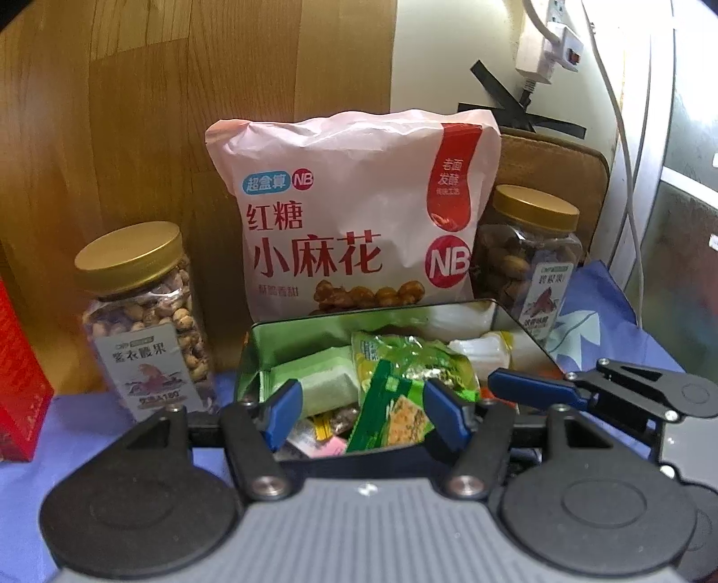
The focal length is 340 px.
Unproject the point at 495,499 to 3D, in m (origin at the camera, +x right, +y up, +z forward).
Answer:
(0.026, -0.039, 0.057)

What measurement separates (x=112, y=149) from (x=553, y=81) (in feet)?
1.575

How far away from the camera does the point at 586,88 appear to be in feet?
1.050

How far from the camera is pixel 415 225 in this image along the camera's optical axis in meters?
0.252

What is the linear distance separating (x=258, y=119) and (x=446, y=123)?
15.3cm

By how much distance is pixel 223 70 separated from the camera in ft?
0.642

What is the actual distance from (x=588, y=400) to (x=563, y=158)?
13.56 inches

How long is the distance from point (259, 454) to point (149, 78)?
0.918 feet

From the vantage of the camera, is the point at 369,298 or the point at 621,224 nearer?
the point at 369,298

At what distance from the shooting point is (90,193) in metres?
0.202

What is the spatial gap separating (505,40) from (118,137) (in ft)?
1.276

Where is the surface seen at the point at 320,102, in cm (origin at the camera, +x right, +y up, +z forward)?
(-4.0, 17.3, 24.2)

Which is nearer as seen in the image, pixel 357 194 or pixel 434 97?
pixel 357 194

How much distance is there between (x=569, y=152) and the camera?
0.341 metres

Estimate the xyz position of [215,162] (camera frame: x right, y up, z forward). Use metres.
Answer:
(-0.115, 0.111, 0.217)

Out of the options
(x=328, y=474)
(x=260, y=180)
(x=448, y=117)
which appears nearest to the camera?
(x=328, y=474)

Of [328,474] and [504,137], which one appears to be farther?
[504,137]

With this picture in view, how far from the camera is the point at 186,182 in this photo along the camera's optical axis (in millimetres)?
237

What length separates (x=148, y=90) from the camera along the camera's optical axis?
7.05 inches

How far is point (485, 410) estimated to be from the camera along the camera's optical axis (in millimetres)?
101

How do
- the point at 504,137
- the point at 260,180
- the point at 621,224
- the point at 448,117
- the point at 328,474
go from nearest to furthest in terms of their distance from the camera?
the point at 328,474 → the point at 260,180 → the point at 448,117 → the point at 504,137 → the point at 621,224

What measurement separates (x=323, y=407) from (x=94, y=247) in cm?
21.6

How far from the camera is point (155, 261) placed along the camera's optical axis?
19.0cm
